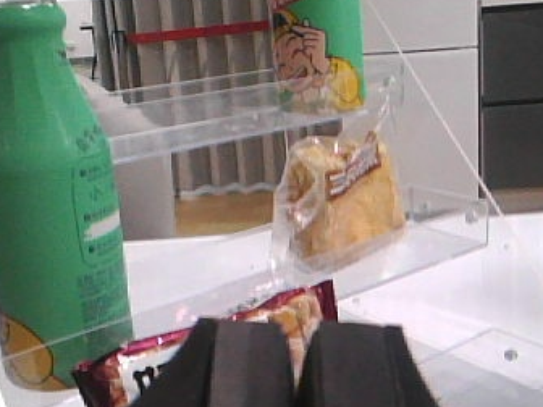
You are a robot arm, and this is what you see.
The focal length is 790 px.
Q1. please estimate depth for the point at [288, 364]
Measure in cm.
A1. 10.6 centimetres

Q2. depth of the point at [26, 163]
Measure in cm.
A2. 36.0 centimetres

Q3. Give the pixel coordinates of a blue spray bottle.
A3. No blue spray bottle in view

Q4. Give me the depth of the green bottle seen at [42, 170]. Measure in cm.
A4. 36.1 centimetres

